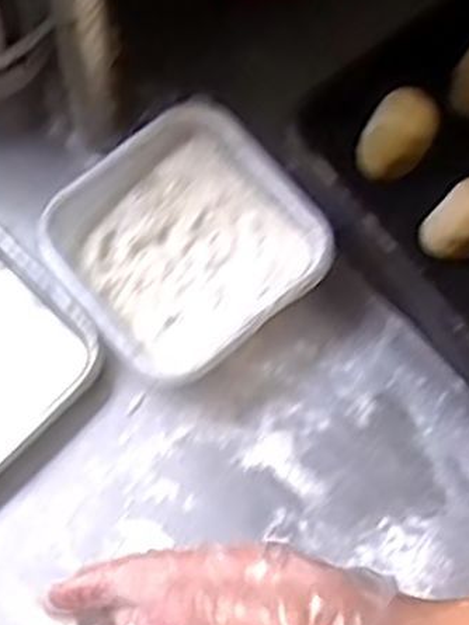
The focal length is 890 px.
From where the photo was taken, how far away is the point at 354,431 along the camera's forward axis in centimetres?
62.4

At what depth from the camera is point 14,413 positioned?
24.90 inches

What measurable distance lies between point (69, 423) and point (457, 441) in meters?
0.271

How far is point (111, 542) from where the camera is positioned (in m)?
0.577

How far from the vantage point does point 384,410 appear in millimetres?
630

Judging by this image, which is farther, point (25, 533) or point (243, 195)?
point (243, 195)

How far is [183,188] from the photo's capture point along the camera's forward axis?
2.132 ft

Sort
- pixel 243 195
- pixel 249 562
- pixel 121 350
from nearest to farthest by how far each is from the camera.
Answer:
pixel 249 562
pixel 121 350
pixel 243 195

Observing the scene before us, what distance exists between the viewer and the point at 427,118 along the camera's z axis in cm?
58.6

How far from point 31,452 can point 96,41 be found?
0.905 feet

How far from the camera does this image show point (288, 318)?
2.117 feet

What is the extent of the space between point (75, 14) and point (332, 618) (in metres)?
0.389

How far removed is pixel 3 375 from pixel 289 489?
224mm

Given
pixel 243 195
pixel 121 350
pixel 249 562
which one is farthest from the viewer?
pixel 243 195

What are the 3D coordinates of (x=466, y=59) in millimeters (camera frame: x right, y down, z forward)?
(149, -161, 622)

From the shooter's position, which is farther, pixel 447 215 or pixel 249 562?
pixel 447 215

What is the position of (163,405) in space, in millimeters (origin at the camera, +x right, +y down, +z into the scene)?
(-50, 66, 620)

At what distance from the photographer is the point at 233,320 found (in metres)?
0.605

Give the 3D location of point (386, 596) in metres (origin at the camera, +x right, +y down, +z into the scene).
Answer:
(0.061, 0.114, 0.350)

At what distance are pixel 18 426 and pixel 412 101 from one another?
341 mm

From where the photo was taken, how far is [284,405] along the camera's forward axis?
24.77 inches

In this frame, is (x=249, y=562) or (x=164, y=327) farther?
(x=164, y=327)
